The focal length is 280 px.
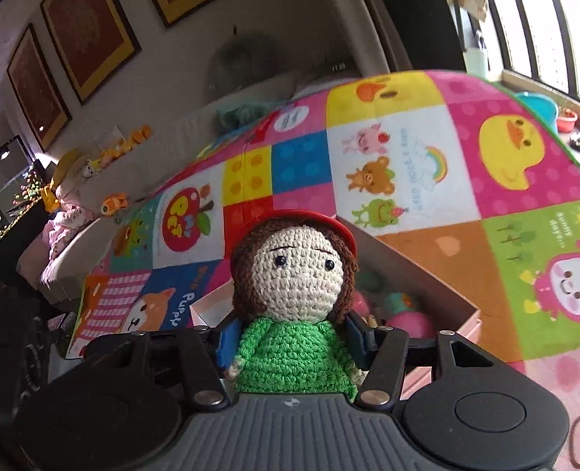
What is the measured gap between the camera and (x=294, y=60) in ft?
3.553

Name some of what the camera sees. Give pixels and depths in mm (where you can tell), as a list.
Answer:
- pink box [431,291]: 204 mm
- yarn doll [295,295]: 115 mm
- play mat [534,303]

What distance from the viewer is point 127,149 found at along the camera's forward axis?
1.465 meters

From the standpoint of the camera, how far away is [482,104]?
1.069 feet

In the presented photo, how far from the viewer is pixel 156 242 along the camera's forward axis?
0.556 metres

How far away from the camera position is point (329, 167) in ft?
1.372

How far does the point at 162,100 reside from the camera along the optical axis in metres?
1.337

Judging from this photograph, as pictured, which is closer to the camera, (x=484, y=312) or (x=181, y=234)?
(x=484, y=312)

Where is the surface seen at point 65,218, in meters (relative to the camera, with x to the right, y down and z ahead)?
(-1.684, -0.152, 1.616)

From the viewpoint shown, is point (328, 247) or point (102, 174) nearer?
point (328, 247)

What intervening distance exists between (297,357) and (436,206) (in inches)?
12.70

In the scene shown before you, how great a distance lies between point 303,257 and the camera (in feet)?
0.390

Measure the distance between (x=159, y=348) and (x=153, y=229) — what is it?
55.6 centimetres

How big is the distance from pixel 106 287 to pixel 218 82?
0.986 meters

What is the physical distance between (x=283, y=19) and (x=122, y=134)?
1.241 m

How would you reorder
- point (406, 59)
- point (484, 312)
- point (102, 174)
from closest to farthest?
point (484, 312) → point (406, 59) → point (102, 174)

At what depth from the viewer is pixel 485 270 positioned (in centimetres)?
25.1

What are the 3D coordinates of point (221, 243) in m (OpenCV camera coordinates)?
(-0.120, 0.014, 0.482)
